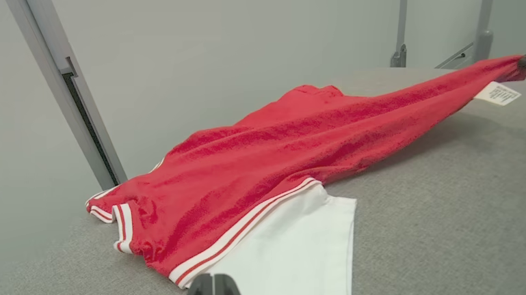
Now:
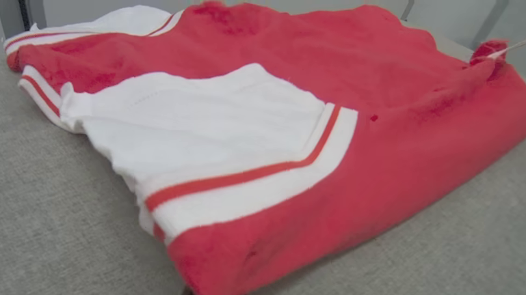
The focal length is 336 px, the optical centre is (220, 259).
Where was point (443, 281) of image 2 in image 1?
[369, 259]
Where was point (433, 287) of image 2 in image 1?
[360, 264]
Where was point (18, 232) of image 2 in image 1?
[142, 293]
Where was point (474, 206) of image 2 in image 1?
[404, 203]
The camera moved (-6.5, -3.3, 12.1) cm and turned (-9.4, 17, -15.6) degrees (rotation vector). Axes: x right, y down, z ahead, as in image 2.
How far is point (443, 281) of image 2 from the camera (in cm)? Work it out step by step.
Same point in image 1: (369, 259)
Lens distortion: small
Corrected for the turn = (369, 259) rotated by (9.4, -17, 15.6) degrees = (264, 230)
Shift in x = 264 − 443 = -179 px
Pixels from centre = 264 − 220 = 44 px
Depth = (focal length × move right − pixels from centre × move ahead) ÷ shift = (336 × (-6.5) − 44 × 12.1) ÷ (-179) = (-2184 − 532.4) ÷ (-179) = -2716.4 ÷ (-179) = 15.2 cm
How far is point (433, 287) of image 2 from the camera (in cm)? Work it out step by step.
Same point in image 1: (360, 264)
Lens distortion: small
Corrected for the turn = (360, 264) rotated by (9.4, -17, 15.6) degrees = (256, 233)
Shift in x = 256 − 433 = -177 px
Pixels from centre = 256 − 220 = 36 px
Depth = (focal length × move right − pixels from centre × move ahead) ÷ shift = (336 × (-6.5) − 36 × 12.1) ÷ (-177) = (-2184 − 435.6) ÷ (-177) = -2619.6 ÷ (-177) = 14.8 cm
